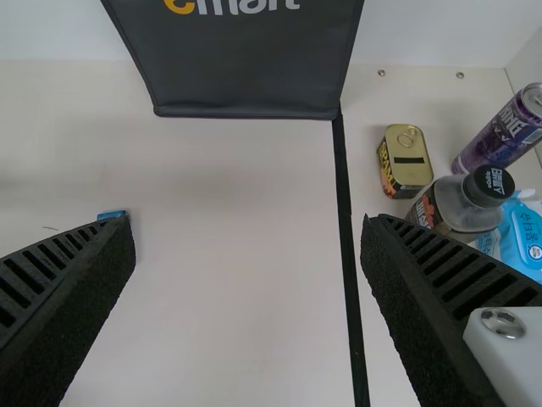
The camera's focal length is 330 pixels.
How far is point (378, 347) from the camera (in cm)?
40.2
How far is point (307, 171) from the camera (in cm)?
50.2
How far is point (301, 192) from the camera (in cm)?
48.8
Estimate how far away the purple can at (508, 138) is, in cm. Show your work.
Actual size ≈ 5.7 cm
Endpoints: (490, 121), (524, 154)
Size in pixels = sqrt((524 - 490)^2 + (154 - 121)^2) = 47 px
Distance from the camera = focal length * actual size / size in pixels = 330 * 5.7 / 47 = 40.0 cm
